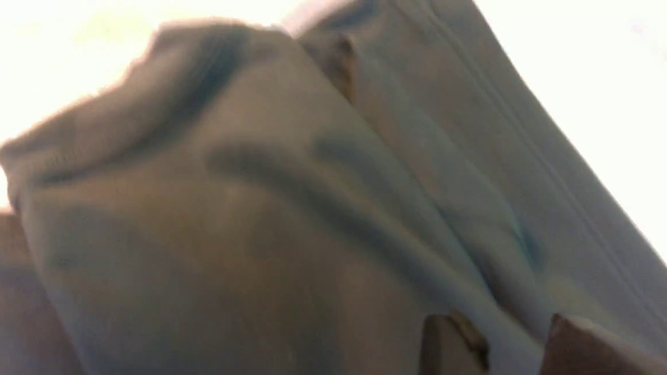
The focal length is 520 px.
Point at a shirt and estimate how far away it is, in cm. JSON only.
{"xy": [252, 241], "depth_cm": 21.6}
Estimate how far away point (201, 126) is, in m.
0.228
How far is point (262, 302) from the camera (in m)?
0.212
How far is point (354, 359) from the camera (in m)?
0.208
